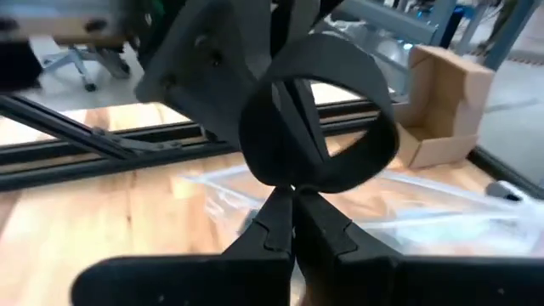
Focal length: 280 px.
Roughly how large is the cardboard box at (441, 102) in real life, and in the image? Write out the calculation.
Actual size ≈ 16.1 cm
Edge pixels: (425, 165), (454, 53)
Size in pixels = √((454 − 425)² + (165 − 53)²) = 116 px
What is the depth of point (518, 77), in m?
2.66
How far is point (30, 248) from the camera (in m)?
0.28
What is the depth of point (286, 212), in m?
0.08
